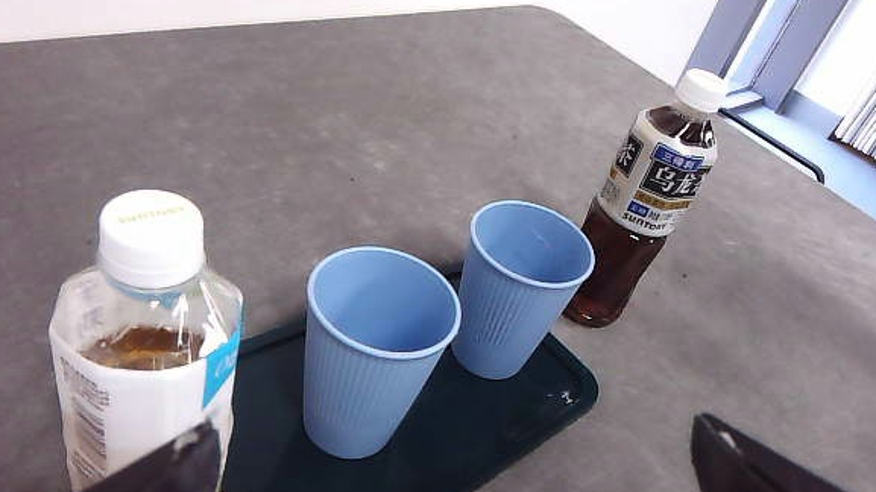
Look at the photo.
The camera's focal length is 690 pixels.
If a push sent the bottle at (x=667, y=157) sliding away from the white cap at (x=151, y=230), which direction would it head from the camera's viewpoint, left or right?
Right.
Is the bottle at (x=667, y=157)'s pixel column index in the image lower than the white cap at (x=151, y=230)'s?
No.
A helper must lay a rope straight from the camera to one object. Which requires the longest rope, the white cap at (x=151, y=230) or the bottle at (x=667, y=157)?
The bottle.
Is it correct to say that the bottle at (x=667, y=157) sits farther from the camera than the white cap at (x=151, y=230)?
Yes.
